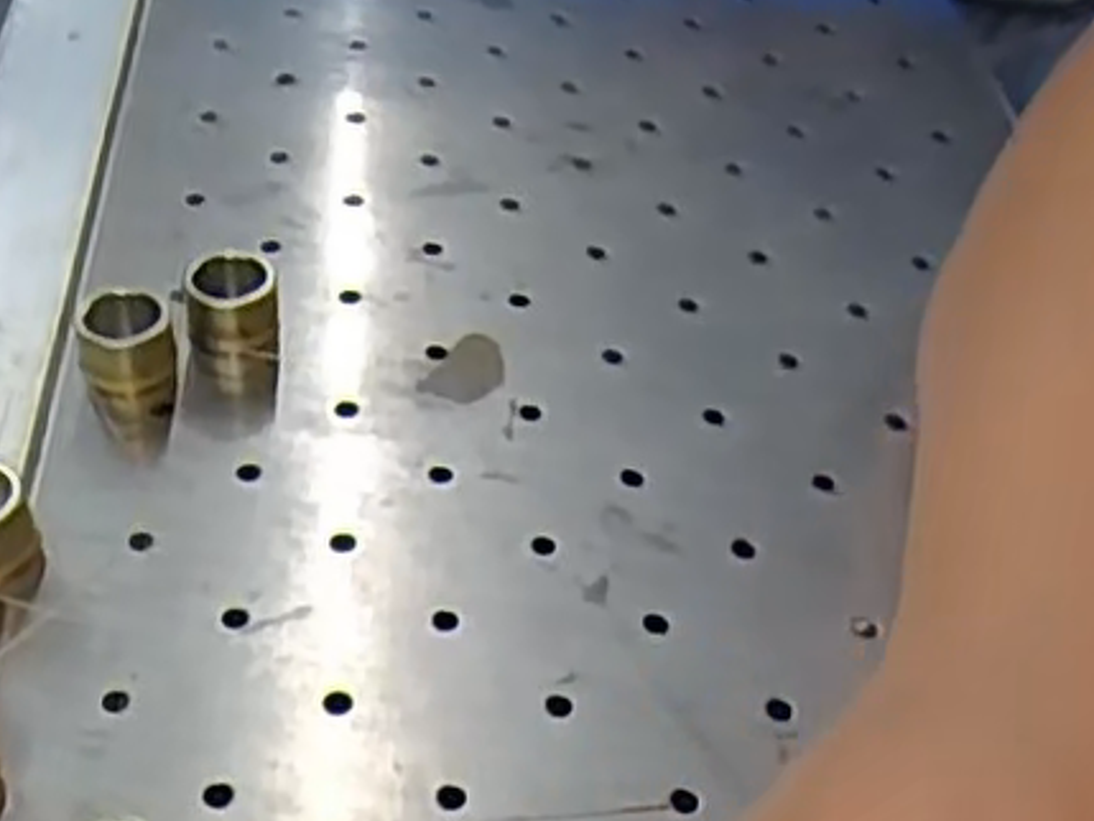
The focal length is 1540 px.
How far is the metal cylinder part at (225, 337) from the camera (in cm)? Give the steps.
Endpoints: (234, 249), (241, 424)
Real span ≈ 3.9 cm
Span in the image = √((241 - 234)² + (424 - 249)²) = 175 px
Distance from the camera = focal length × real span / span in the image = 1540 × 3.9 / 175 = 34.3 cm
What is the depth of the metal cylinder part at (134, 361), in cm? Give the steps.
Endpoints: (118, 288), (142, 452)
Real span ≈ 3.6 cm
Span in the image = √((142 - 118)² + (452 - 288)²) = 166 px
Distance from the camera = focal length × real span / span in the image = 1540 × 3.6 / 166 = 33.4 cm
